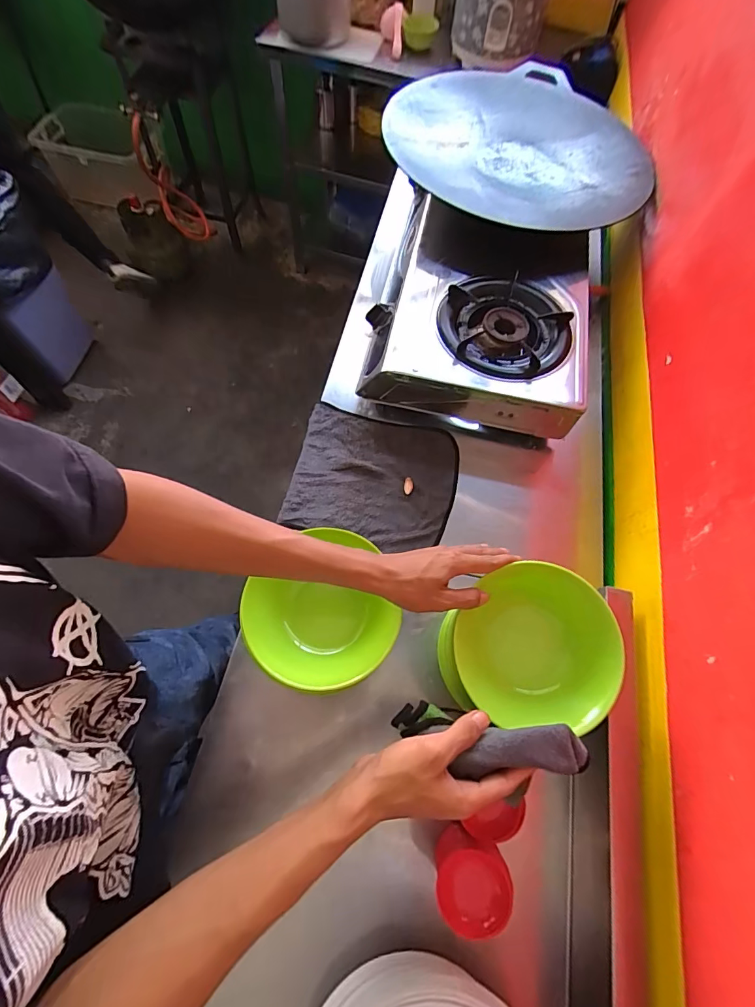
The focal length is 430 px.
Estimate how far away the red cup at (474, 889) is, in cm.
44.3
